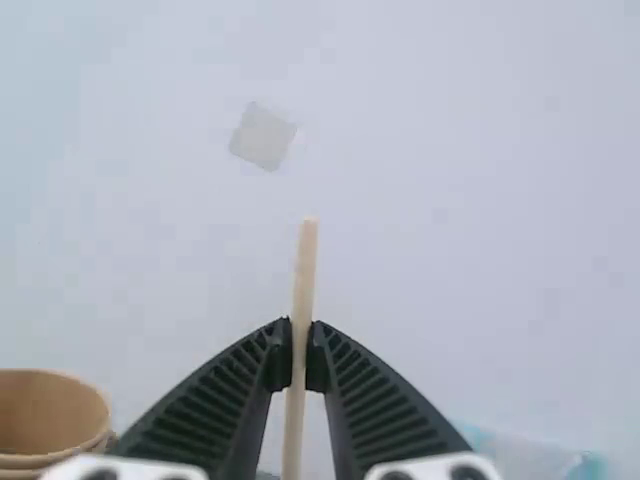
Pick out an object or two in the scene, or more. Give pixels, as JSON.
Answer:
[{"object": "held chopstick", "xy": [303, 270]}]

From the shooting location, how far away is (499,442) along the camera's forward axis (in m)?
0.513

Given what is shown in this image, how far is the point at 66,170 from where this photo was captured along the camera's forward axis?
47.4cm

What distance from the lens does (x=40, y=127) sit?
1.533 ft

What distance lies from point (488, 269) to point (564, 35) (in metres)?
0.256

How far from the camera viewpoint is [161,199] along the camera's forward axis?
48.1 centimetres

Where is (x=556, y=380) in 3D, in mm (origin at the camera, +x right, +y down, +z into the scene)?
(269, 162, 510)

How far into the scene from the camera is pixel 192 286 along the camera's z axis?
1.614 ft

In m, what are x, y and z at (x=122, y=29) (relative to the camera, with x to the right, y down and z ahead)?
(-0.195, -0.208, 0.459)

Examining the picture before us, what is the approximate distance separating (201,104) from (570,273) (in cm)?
43.5

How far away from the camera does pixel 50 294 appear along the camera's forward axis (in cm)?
48.8

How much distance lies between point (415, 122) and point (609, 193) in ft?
0.742

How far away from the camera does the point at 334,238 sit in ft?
1.591

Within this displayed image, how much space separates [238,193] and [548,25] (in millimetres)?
367

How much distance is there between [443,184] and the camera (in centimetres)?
48.1
